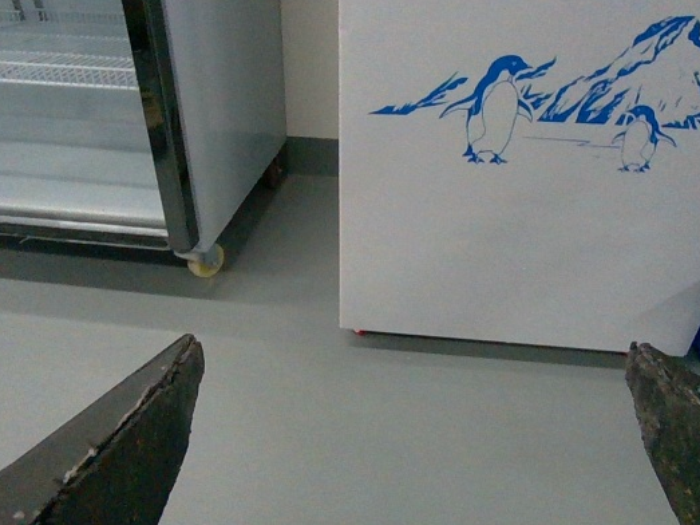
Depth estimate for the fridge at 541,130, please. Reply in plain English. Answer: It's 58.1 centimetres away.
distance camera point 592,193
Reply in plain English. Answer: Its depth is about 61.1 centimetres.
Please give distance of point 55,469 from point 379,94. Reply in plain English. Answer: Around 56.5 centimetres.
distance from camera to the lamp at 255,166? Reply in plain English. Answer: I don't see a lamp.
